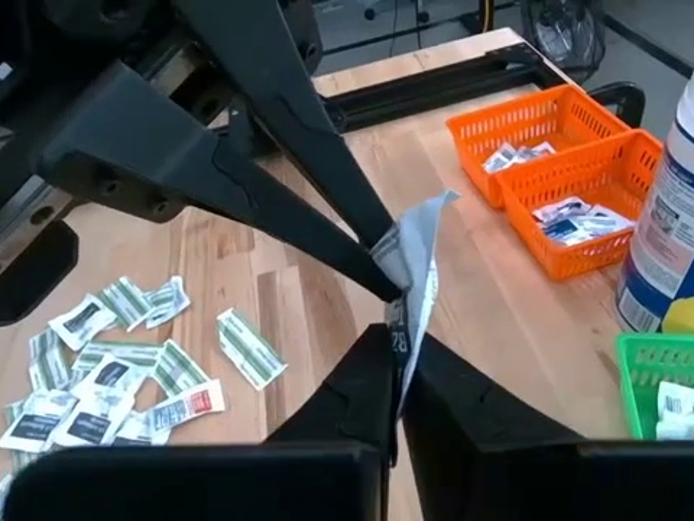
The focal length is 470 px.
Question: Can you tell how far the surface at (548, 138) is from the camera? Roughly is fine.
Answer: Around 54 cm.

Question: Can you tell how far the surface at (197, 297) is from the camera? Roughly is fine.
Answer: Around 49 cm.

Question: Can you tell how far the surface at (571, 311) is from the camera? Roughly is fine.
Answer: Around 39 cm.

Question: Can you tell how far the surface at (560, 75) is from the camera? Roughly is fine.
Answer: Around 60 cm.

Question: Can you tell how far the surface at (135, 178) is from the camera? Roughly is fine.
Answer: Around 10 cm.

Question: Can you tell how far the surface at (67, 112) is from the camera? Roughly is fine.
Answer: Around 9 cm.

